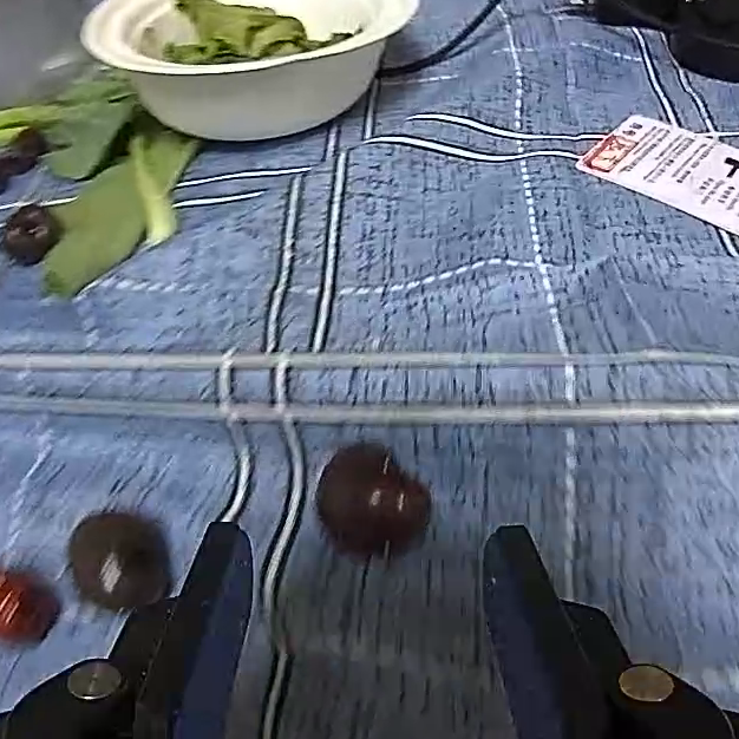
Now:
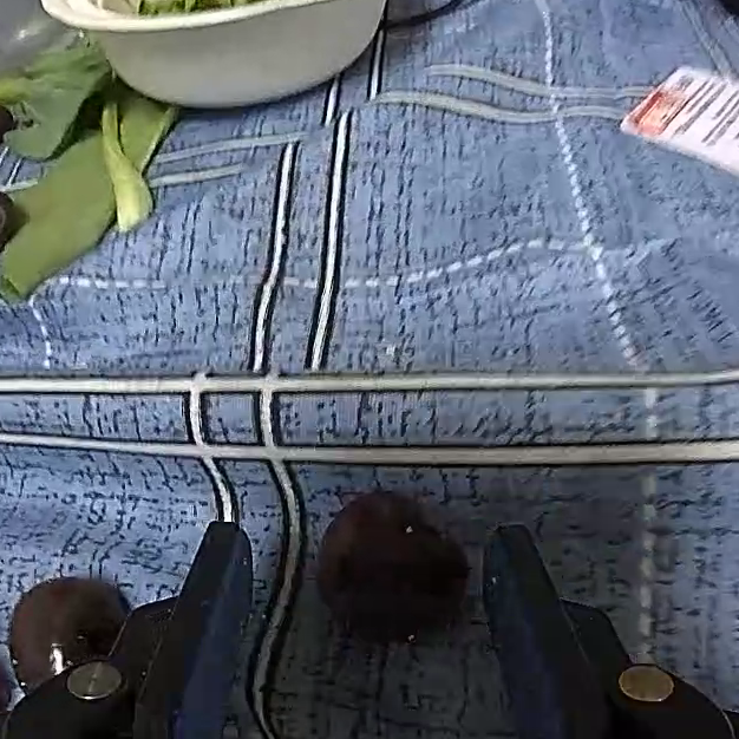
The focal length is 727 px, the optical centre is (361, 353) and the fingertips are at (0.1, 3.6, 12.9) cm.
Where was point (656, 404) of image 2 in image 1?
[574, 377]
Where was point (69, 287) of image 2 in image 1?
[109, 288]
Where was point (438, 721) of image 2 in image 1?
[410, 612]
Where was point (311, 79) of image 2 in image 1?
[315, 120]
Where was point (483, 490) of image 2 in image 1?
[443, 442]
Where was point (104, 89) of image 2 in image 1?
[133, 120]
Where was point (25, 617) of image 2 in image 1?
[81, 542]
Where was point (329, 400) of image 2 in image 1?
[328, 373]
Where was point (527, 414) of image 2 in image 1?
[476, 384]
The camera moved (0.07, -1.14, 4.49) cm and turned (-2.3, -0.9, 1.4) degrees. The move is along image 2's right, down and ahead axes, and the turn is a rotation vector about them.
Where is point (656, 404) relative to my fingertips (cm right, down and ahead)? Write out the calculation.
Match in image 1: (574, 377)
Lens distortion: too large to triangulate
Depth by eye ≈ 12.2 cm
Right of the camera ≈ 5.3 cm
Down from the camera ≈ 0.9 cm
Offset = (right, down, depth) − fingertips = (5.3, 0.9, 12.2) − (0.1, 3.6, 12.9) = (5.2, -2.7, -0.7) cm
Between the fingers? no
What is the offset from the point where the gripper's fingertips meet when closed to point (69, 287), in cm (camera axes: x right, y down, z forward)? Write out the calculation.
Match in image 1: (109, 288)
Lens distortion: too large to triangulate
Depth by eye ≈ 20.3 cm
Right of the camera ≈ -8.7 cm
Down from the camera ≈ -2.0 cm
Offset = (right, down, depth) − fingertips = (-8.7, -2.0, 20.3) − (0.1, 3.6, 12.9) = (-8.8, -5.6, 7.4) cm
Between the fingers? no
